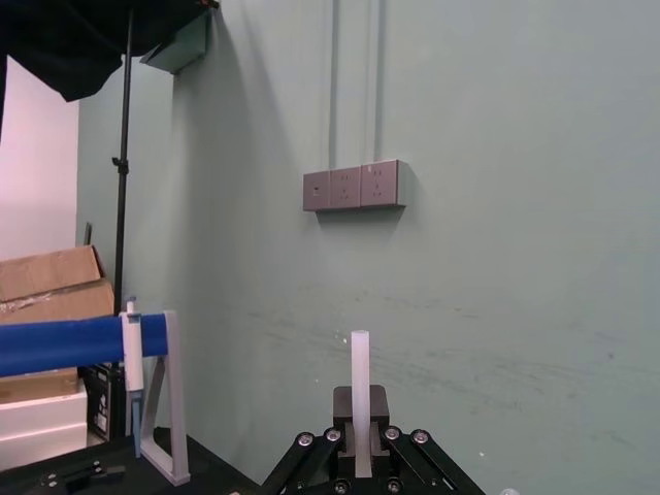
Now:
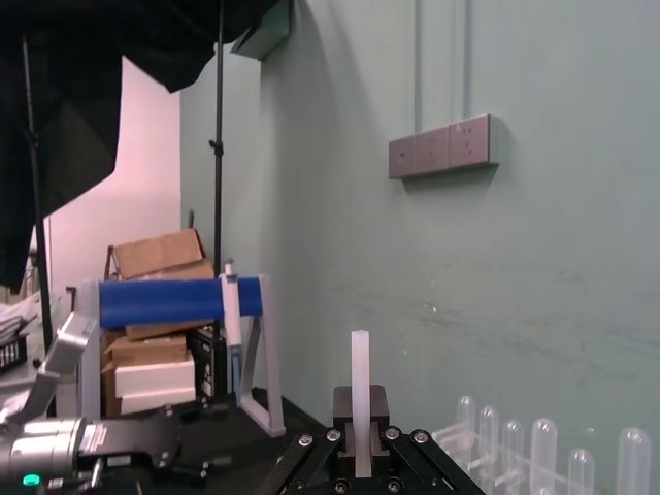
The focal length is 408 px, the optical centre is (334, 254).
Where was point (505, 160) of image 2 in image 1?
[412, 203]
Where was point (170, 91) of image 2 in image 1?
[67, 100]
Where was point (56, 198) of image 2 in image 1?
out of view
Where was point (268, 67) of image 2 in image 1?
[181, 82]
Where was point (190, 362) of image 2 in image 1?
[81, 394]
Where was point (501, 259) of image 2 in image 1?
[407, 295]
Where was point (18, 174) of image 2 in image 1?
out of view
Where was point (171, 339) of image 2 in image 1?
[59, 370]
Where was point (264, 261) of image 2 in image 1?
[171, 284]
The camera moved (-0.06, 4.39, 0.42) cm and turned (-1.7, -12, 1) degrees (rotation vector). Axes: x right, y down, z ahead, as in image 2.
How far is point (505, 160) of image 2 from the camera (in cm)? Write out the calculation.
Match in image 1: (412, 203)
Lens distortion: small
With the camera's turn undone = (412, 203) rotated by (1.7, 12, -1) degrees = (505, 185)
Parallax in y = 185 - 160 = 25 px
Pixels from centre = 185 - 254 = -69 px
Depth = (focal length · move down - pixels from centre · move ahead) / parallax = (408 · 4.39 - (-69) · 0.42) / 25 = (1791.12 - (-28.98)) / 25 = 1820.1 / 25 = 72.8 cm
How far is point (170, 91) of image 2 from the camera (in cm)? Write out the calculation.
Match in image 1: (67, 100)
Lens distortion: small
With the camera's turn undone = (67, 100) rotated by (1.7, 12, -1) degrees = (171, 106)
Parallax in y = 106 - 91 = 15 px
Pixels from centre = 106 - 254 = -148 px
Depth = (focal length · move down - pixels from centre · move ahead) / parallax = (408 · 4.39 - (-148) · 0.42) / 15 = (1791.12 - (-62.16)) / 15 = 1853.28 / 15 = 123.6 cm
